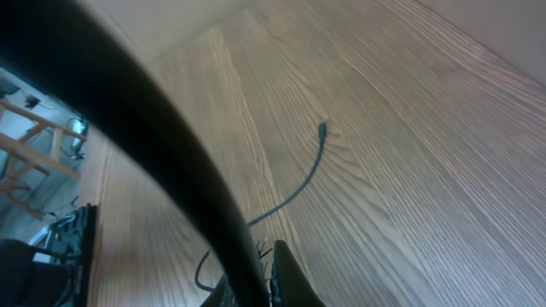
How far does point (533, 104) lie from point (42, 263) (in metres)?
0.730

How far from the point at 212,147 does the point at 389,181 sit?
316mm

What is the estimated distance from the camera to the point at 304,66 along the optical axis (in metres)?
0.548

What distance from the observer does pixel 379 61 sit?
48.4cm

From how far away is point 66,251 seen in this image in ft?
1.577

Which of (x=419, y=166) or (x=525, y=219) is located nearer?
(x=525, y=219)

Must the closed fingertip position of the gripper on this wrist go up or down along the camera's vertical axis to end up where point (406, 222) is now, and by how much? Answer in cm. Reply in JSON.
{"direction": "down", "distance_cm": 5.2}

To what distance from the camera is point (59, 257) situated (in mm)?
447

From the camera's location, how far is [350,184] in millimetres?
390

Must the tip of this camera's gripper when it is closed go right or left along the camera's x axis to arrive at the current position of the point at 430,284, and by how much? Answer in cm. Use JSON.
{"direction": "right", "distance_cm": 17.5}

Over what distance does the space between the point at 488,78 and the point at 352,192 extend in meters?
0.258

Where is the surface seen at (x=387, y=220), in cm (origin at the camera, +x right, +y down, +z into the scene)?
(14.8, 8.7, 34.8)

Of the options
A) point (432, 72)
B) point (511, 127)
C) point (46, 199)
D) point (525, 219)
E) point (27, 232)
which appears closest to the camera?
point (525, 219)

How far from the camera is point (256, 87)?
1.862 ft

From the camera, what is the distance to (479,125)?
1.199 feet

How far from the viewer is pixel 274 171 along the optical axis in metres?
0.447

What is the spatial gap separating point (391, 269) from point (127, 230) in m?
0.439

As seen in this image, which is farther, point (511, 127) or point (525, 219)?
point (511, 127)

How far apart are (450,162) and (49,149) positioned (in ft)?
8.087

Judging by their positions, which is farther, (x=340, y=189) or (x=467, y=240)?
(x=340, y=189)

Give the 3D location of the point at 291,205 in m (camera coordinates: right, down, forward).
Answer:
(0.031, 0.078, 0.407)

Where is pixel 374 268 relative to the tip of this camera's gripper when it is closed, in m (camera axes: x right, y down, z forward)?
(0.123, 0.103, 0.232)

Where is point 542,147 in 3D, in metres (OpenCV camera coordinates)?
(0.323, -0.005, 0.326)

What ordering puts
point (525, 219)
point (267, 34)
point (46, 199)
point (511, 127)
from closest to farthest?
point (525, 219), point (511, 127), point (267, 34), point (46, 199)

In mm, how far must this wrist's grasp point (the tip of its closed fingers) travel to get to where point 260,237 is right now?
317

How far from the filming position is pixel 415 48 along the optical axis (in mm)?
469

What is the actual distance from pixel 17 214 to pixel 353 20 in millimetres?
2618
